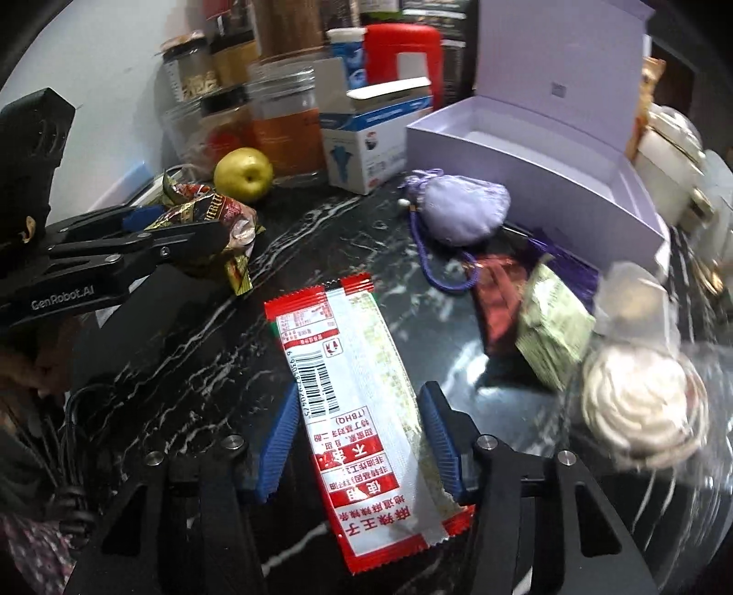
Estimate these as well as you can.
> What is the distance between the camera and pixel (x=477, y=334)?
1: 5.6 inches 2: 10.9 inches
1: 5.6 inches
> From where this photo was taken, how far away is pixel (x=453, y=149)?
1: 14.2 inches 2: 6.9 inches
2: 6.9 inches
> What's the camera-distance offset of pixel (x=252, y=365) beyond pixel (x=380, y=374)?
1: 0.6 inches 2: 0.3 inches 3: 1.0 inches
3: 1.0 inches
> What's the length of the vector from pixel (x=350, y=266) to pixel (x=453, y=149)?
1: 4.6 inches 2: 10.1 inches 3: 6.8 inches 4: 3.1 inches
1: 4.6 inches
